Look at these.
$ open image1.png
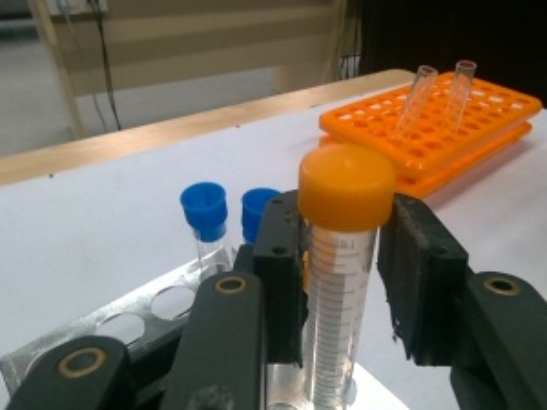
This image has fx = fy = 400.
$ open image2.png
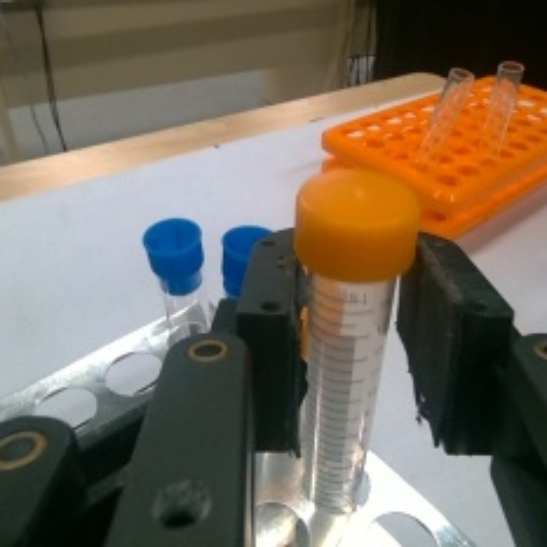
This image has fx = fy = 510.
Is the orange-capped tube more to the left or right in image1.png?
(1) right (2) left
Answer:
(1)
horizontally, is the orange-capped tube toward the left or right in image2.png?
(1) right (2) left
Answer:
(1)
